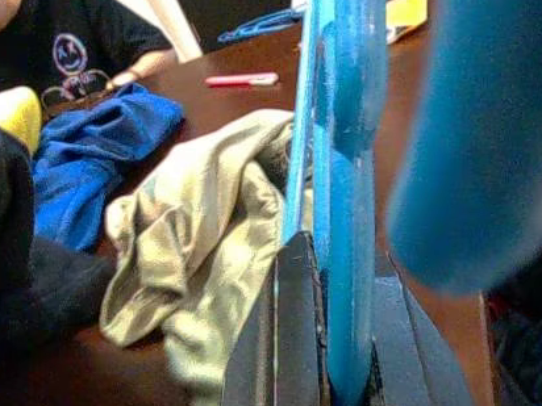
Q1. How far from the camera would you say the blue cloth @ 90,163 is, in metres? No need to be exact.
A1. Depth: 0.48 metres.

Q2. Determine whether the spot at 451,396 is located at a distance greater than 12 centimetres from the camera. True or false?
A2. false

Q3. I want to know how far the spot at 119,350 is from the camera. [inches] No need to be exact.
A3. Close to 12 inches.

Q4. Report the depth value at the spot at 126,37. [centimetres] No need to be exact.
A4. Looks like 116 centimetres.

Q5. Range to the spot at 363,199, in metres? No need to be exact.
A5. Close to 0.07 metres.

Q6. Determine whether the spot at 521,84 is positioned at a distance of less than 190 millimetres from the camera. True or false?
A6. true

